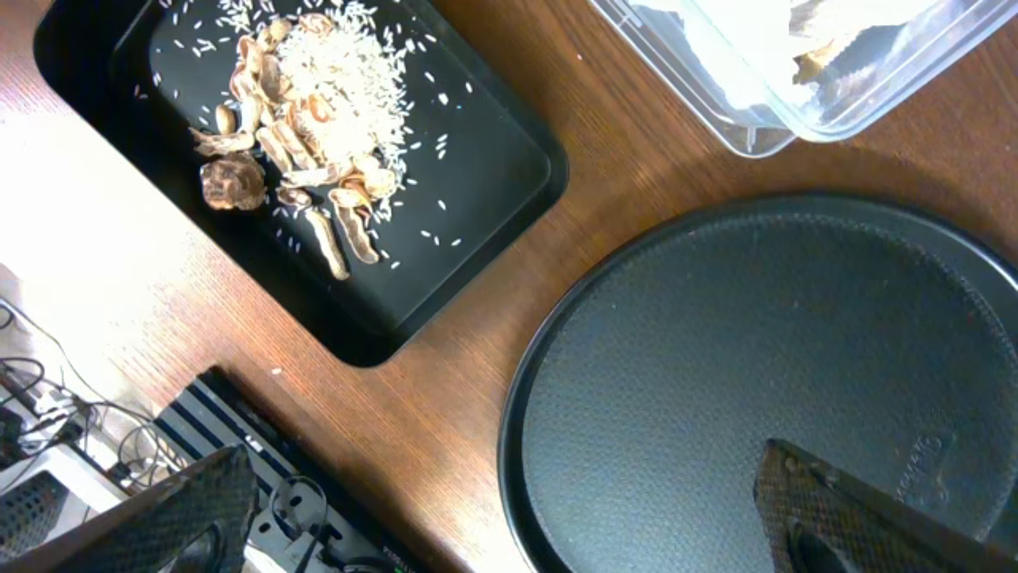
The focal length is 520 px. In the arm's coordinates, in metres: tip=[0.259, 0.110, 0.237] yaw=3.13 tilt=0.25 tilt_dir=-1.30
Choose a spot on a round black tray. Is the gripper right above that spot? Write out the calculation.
Round black tray: at (850, 358)
Where the gripper would land: (537, 257)
Error right in the picture ≈ 0.207 m
Error up in the picture ≈ -0.062 m
Picture right, in the arm's axes = (cos(yaw), sin(yaw)) = (cos(3.13), sin(3.13)) = (-1.000, 0.012)
Picture up, in the arm's axes = (-sin(yaw), cos(yaw)) = (-0.012, -1.000)
Move = error right × picture right + error up × picture up = 0.207 × (-1.000, 0.012) + (-0.062) × (-0.012, -1.000) = (-0.206, 0.064) m
Goal = tip + move = (0.259, 0.110) + (-0.206, 0.064) = (0.053, 0.174) m
Length of the move = √((-0.206)² + 0.064²) = 0.216 m
Lined up (within 0.02 m)? 0.216 ≥ 0.02, so no
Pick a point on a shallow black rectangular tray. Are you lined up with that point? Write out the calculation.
Shallow black rectangular tray: at (104, 38)
Where the gripper would land: (537, 257)
Error right in the picture ≈ -0.270 m
Error up in the picture ≈ 0.131 m
Picture right, in the arm's axes = (cos(yaw), sin(yaw)) = (cos(3.13), sin(3.13)) = (-1.000, 0.012)
Picture up, in the arm's axes = (-sin(yaw), cos(yaw)) = (-0.012, -1.000)
Move = error right × picture right + error up × picture up = -0.270 × (-1.000, 0.012) + 0.131 × (-0.012, -1.000) = (0.268, -0.134) m
Goal = tip + move = (0.259, 0.110) + (0.268, -0.134) = (0.527, -0.024) m
Length of the move = √(0.268² + (-0.134)²) = 0.300 m
Lined up (within 0.02 m)? 0.300 ≥ 0.02, so no
